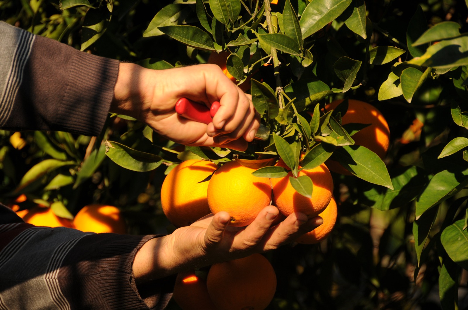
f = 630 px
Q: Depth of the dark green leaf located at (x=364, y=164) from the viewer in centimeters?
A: 69.9
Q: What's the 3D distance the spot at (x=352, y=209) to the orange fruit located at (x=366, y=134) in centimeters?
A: 25.3
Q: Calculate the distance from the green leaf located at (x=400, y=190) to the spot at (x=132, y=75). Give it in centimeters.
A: 36.3
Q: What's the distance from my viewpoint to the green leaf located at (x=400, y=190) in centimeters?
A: 80.2
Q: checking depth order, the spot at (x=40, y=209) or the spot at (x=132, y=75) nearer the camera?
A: spot at (x=132, y=75)
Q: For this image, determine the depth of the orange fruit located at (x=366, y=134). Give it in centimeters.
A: 76.6
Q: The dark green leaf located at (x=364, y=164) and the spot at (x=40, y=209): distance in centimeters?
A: 56.3
